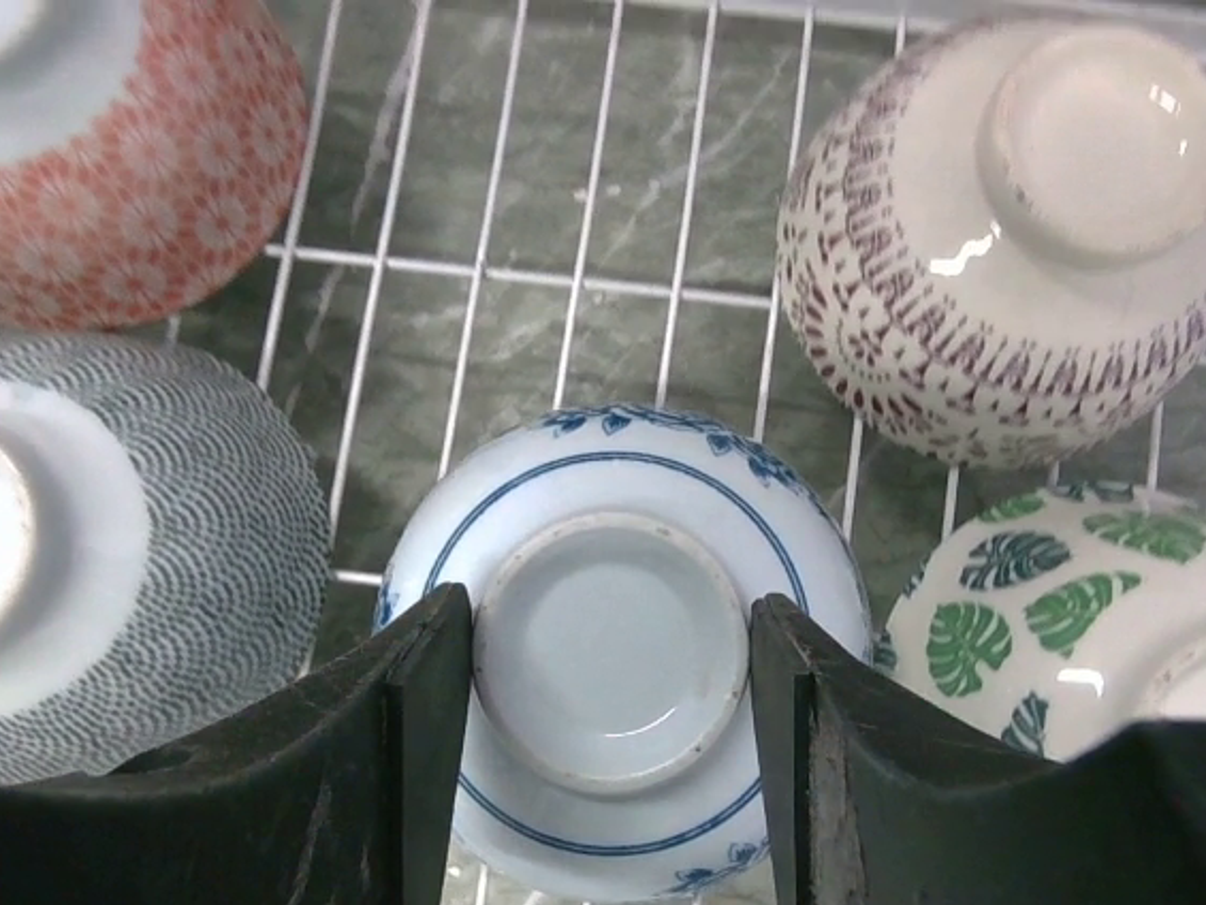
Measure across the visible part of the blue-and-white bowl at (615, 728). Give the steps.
Physical span ≈ 9.7 cm
Edge pixels: (496, 867), (721, 426)
Span in pixels = √((721 - 496)² + (867 - 426)²) = 495 px
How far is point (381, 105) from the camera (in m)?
0.276
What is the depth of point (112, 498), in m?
0.169
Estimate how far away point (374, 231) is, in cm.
27.1
